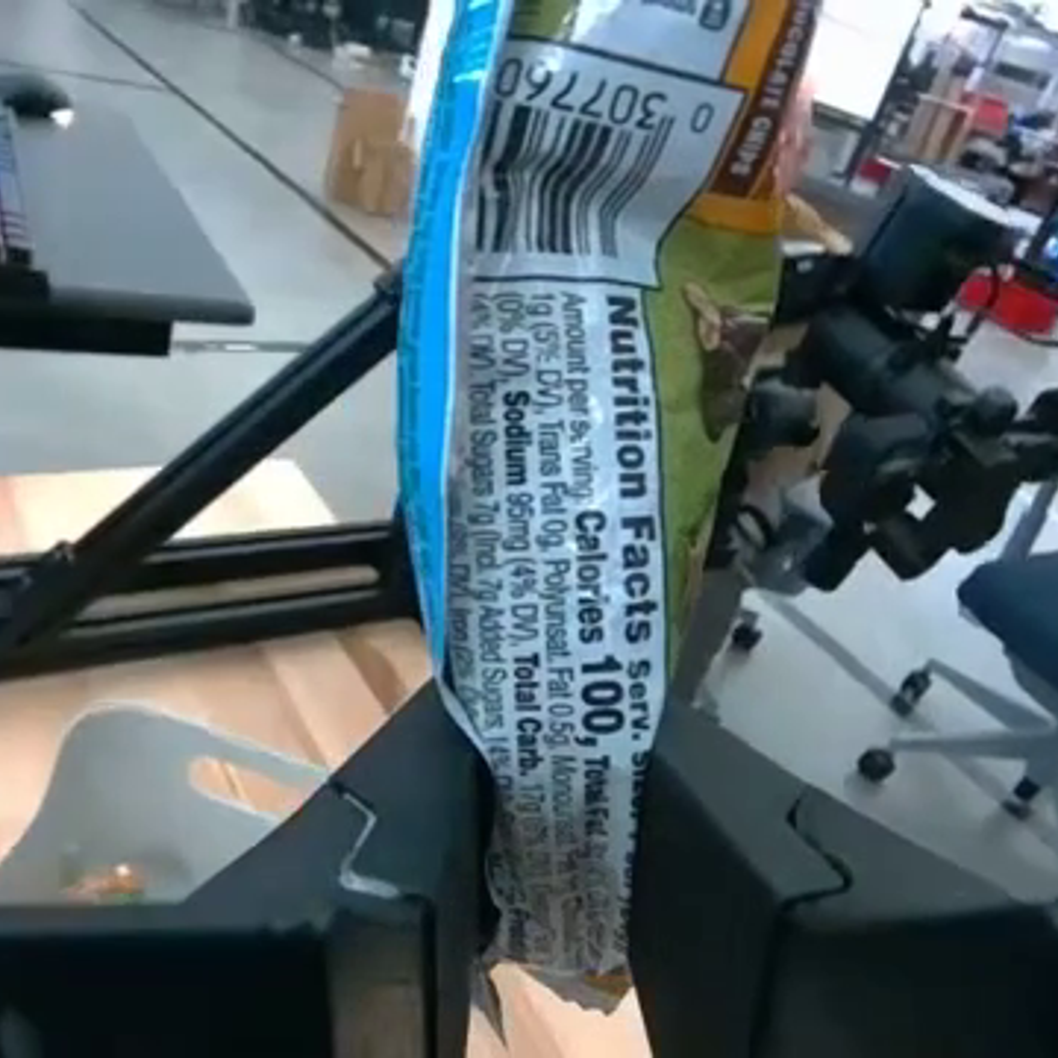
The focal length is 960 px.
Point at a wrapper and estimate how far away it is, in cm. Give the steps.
Pixel: (592, 265)
Edge pixels: (400, 454), (711, 499)
Size in pixels = sqrt((711 - 400)**2 + (499 - 454)**2) = 314 px
Physical size ~ 2.8 cm
Depth = focal length * physical size / size in pixels = 960 * 2.8 / 314 = 8.6 cm
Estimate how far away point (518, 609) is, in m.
0.08
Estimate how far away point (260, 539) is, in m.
0.56
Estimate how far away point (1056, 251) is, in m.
4.66
